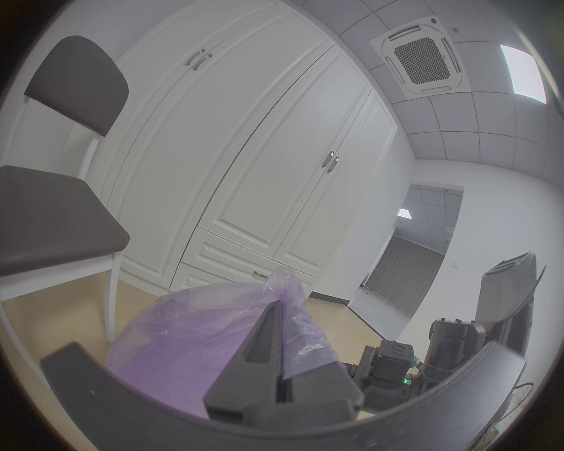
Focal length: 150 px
Comparing the spot at pixel (254,137) with the spot at pixel (351,222), the nearer to the camera is the spot at pixel (254,137).
The depth of the spot at pixel (350,181) exceeds that of the spot at pixel (241,274) by five inches.
Ranking the spot at pixel (191,214) and the spot at pixel (378,218) by depth, the farther comes out as the spot at pixel (378,218).
Relative to the camera, the spot at pixel (394,155) sits at a depth of sixty-nine inches.
